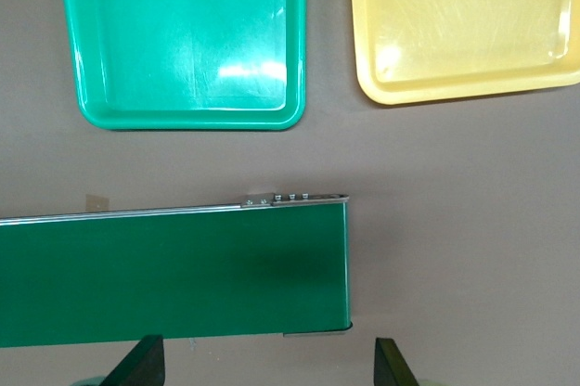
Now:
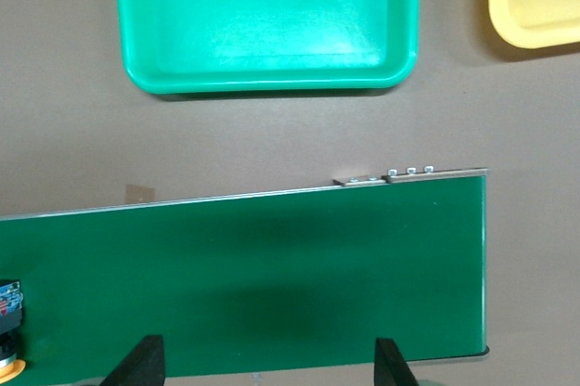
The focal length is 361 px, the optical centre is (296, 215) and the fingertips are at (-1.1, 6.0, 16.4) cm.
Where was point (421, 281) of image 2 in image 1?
[301, 276]
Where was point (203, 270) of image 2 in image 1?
[143, 266]
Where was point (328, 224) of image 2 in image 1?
[230, 234]
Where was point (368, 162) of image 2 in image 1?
[273, 181]
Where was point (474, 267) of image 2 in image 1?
[339, 267]
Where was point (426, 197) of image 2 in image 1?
[303, 217]
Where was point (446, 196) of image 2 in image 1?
[317, 216]
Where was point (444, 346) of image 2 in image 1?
[319, 323]
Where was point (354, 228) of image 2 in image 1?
[249, 238]
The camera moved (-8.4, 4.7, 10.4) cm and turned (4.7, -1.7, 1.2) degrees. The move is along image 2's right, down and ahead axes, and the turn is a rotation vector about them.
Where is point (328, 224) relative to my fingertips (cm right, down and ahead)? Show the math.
Same point in image 1: (230, 234)
Lens distortion: small
Corrected for the turn = (230, 234) rotated by (-4.7, 1.7, -1.2) degrees = (241, 265)
Shift in x = 241 - 328 = -87 px
Pixels from centre = 241 - 296 = -55 px
Depth = (focal length × move right - pixels from centre × move ahead) / shift = (361 × (-8.4) - (-55) × 10.4) / (-87) = (-3032.4 - (-572)) / (-87) = -2460.4 / (-87) = 28.3 cm
Right of the camera = (x - centre x) × depth / focal length = (328 - 296) × 28.3 / 361 = 2.5 cm
Down from the camera = (y - centre y) × depth / focal length = (224 - 215) × 28.3 / 361 = 0.7 cm
Offset = (right, down, depth) - fingertips = (2.5, 0.7, 28.3) - (-1.1, 6.0, 16.4) = (3.6, -5.3, 11.9) cm
Would closing now pinch that exact spot? no
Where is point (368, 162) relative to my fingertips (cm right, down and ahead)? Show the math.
Same point in image 1: (273, 181)
Lens distortion: small
Corrected for the turn = (273, 181) rotated by (-4.7, 1.7, -1.2) degrees = (283, 211)
Shift in x = 283 - 368 = -85 px
Pixels from centre = 283 - 296 = -13 px
Depth = (focal length × move right - pixels from centre × move ahead) / shift = (361 × (-8.4) - (-13) × 10.4) / (-85) = (-3032.4 - (-135.2)) / (-85) = -2897.2 / (-85) = 34.1 cm
Right of the camera = (x - centre x) × depth / focal length = (368 - 296) × 34.1 / 361 = 6.8 cm
Down from the camera = (y - centre y) × depth / focal length = (162 - 215) × 34.1 / 361 = -5.0 cm
Offset = (right, down, depth) - fingertips = (6.8, -5.0, 34.1) - (-1.1, 6.0, 16.4) = (7.9, -11.0, 17.7) cm
Would closing now pinch that exact spot? no
